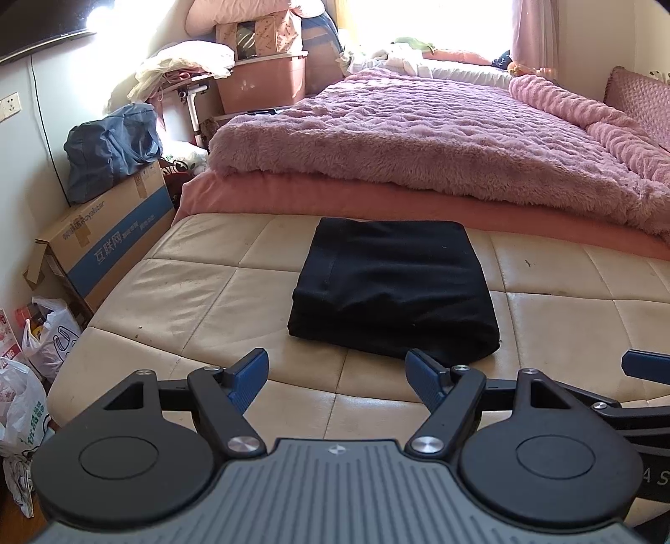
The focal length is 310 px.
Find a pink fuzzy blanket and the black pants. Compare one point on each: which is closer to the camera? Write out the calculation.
Pink fuzzy blanket: at (418, 137), depth ≈ 53.8 cm
Black pants: at (393, 288), depth ≈ 35.1 cm
Depths: 35.1 < 53.8
Closer: black pants
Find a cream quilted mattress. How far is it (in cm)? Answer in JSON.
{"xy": [189, 292], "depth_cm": 42.5}
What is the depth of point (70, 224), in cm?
77.7
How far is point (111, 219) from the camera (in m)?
0.954
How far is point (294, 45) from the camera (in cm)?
149.4
